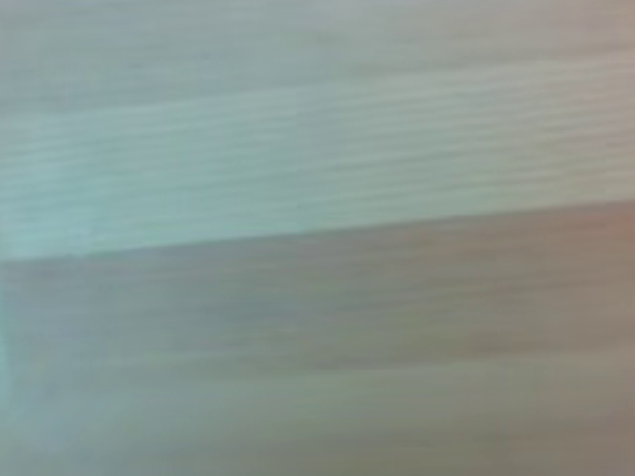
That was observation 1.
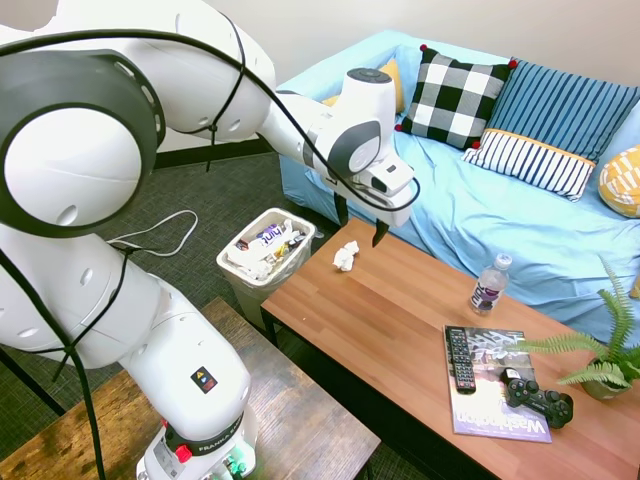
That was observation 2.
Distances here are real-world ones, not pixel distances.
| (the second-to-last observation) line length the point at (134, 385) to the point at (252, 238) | 5.7 cm |
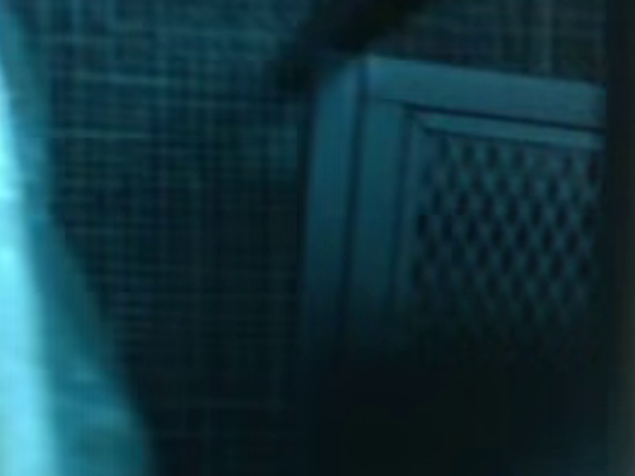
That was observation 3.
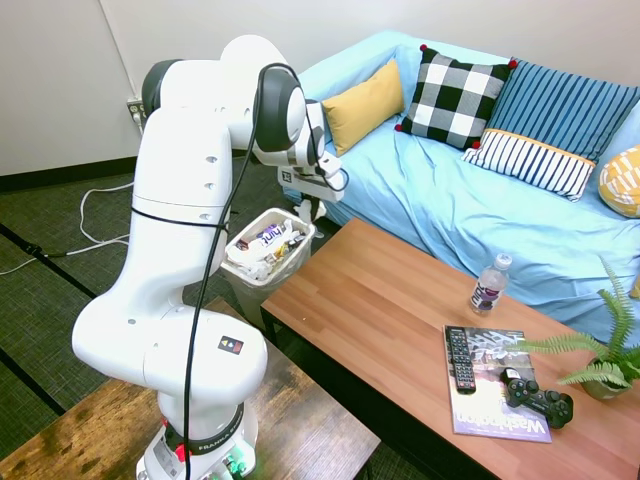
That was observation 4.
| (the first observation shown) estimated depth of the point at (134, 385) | 43.1 cm |
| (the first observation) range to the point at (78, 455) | 42.8 cm |
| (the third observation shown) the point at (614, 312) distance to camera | 27.3 cm |
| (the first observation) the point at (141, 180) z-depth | 43.7 cm |
